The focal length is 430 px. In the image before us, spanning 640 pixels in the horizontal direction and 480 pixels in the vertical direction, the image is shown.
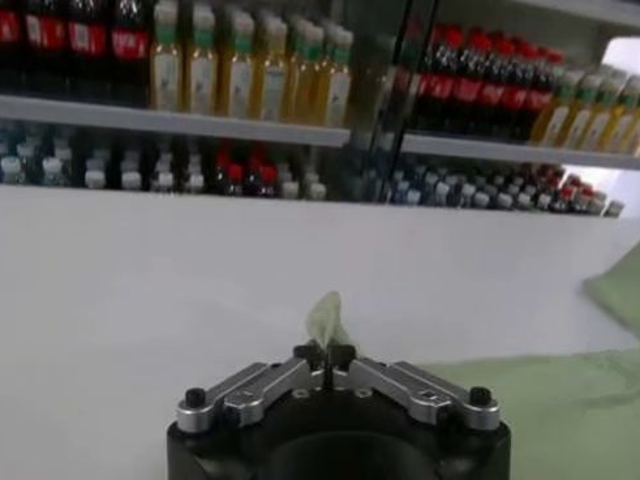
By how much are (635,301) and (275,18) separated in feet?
2.700

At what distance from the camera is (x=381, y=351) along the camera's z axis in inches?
11.13

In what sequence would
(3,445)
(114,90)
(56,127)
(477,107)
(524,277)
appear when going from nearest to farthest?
1. (3,445)
2. (524,277)
3. (114,90)
4. (56,127)
5. (477,107)

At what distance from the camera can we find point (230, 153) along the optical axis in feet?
3.409

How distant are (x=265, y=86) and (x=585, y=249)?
66.8 centimetres

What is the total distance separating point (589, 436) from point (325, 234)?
0.241 m

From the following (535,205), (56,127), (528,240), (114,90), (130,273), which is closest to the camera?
(130,273)

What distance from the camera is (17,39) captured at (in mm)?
733

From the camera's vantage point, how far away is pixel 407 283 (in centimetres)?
35.5

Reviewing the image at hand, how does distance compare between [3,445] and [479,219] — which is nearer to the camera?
[3,445]

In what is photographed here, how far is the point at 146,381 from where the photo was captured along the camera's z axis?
0.731ft

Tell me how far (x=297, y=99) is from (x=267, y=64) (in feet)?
0.323

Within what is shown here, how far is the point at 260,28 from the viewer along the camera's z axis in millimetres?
884

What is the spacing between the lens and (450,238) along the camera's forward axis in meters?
0.442

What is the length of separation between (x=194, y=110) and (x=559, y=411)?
821 millimetres

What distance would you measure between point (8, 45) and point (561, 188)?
140.8 centimetres

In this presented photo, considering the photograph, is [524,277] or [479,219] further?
[479,219]

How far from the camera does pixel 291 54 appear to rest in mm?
913

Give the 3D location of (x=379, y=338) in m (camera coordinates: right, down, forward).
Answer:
(0.040, 0.066, 0.292)

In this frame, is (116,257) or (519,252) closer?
(116,257)

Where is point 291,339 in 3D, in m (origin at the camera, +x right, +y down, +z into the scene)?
(-0.019, 0.064, 0.273)

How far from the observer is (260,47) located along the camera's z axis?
88.3 cm

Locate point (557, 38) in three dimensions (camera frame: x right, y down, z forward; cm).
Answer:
(75.7, -64.3, 141.7)
